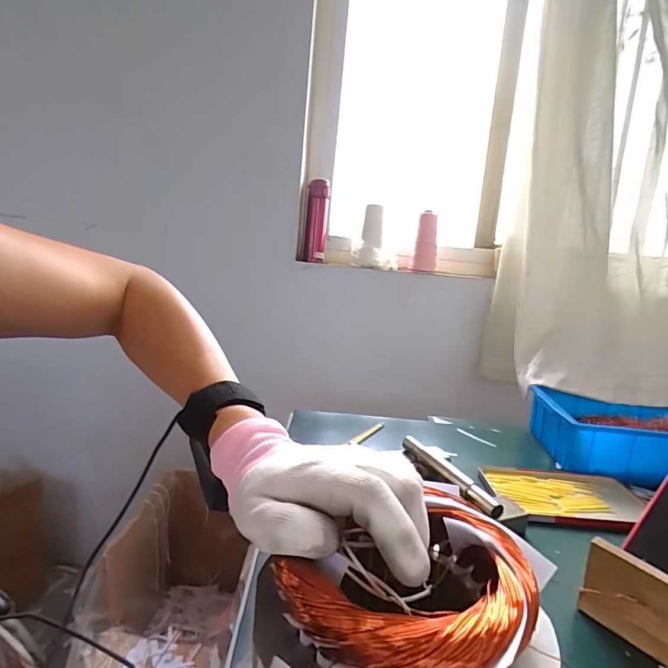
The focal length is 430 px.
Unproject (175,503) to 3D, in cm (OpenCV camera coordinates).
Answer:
(-42.1, 45.1, 113.6)

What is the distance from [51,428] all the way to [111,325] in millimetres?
995

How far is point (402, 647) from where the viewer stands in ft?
0.543

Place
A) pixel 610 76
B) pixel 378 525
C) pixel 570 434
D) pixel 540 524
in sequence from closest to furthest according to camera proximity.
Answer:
pixel 378 525
pixel 540 524
pixel 570 434
pixel 610 76

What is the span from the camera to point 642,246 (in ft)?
3.956

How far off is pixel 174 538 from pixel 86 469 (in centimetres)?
31.7

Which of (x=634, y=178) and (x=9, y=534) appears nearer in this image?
(x=9, y=534)

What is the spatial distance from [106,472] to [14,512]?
0.213m

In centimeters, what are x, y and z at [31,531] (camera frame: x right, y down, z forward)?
(-75.3, 49.1, 106.3)

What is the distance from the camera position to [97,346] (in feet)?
3.412

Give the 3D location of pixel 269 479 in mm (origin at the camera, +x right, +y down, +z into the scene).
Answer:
(-35, 80, 234)

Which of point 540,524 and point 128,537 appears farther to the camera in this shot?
point 128,537

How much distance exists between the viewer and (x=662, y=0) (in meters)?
0.679

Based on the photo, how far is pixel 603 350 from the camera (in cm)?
79.1

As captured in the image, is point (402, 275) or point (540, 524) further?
point (402, 275)

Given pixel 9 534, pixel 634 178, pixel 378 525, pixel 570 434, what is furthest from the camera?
pixel 634 178

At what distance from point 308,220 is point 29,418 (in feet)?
2.991

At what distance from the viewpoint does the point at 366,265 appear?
1143 millimetres

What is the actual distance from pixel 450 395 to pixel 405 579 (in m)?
1.085

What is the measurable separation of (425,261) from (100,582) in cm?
103.6

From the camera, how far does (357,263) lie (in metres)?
1.152

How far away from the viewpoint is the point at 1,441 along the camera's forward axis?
45.39 inches

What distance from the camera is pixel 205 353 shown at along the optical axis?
1.109 ft
